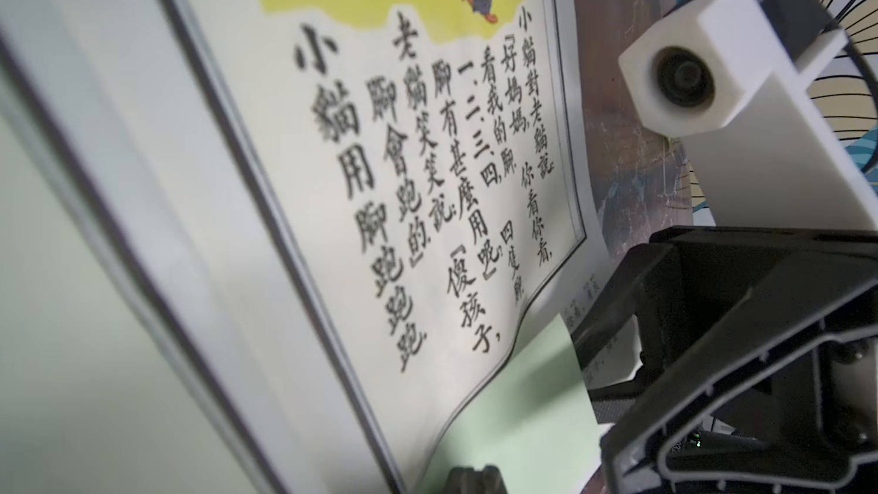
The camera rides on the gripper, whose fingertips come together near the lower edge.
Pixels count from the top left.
The photo places the green sticky note at a depth of 11.6 cm.
Horizontally, the green sticky note is offset from the gripper to the right.
